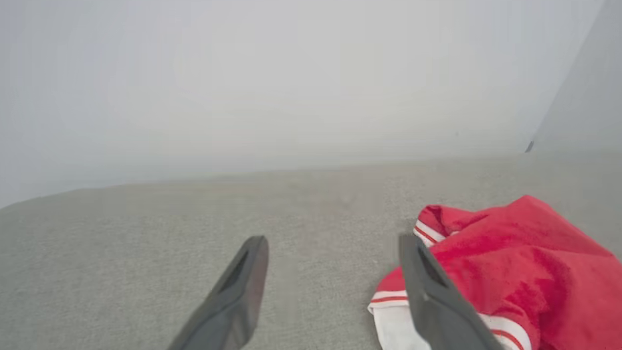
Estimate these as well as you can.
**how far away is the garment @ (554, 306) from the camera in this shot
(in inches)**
about 8.2 inches

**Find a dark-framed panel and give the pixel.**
I can't see the dark-framed panel here.

